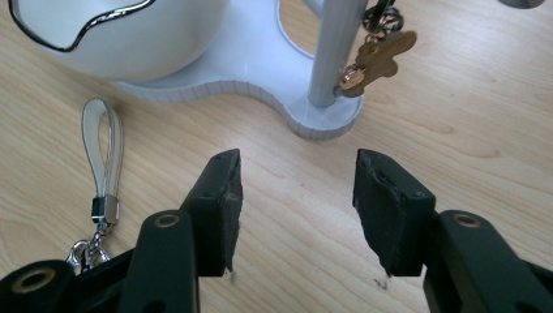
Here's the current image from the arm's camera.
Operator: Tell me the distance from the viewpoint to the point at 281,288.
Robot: 17.1 centimeters
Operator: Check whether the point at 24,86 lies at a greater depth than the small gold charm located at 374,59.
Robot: Yes
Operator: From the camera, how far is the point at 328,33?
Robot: 14.0 centimeters
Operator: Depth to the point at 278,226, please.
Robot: 18.4 centimeters
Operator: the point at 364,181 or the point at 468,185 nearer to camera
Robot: The point at 364,181
